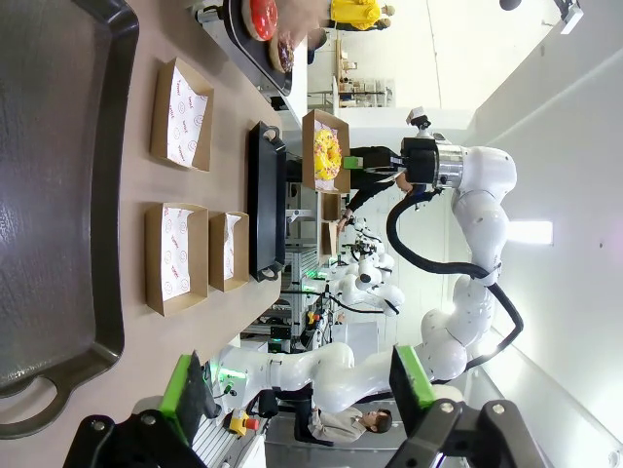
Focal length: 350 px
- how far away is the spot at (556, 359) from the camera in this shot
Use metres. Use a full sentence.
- From the lens, the spot at (556, 359) is about 2.03 metres away.
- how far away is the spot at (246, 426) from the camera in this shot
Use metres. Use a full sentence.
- From the lens, the spot at (246, 426) is about 1.05 metres away.
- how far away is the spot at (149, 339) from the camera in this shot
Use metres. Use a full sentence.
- From the lens, the spot at (149, 339) is about 0.43 metres away.
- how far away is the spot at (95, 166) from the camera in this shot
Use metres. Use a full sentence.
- From the lens, the spot at (95, 166) is about 0.32 metres away.
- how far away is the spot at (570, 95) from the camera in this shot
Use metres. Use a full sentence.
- From the lens, the spot at (570, 95) is about 1.83 metres away.
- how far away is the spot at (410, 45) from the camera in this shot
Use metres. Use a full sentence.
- From the lens, the spot at (410, 45) is about 4.12 metres away.
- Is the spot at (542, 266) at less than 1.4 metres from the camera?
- No
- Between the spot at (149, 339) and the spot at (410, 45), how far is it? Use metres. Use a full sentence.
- Going straight from the spot at (410, 45) to the spot at (149, 339) covers 4.90 metres.
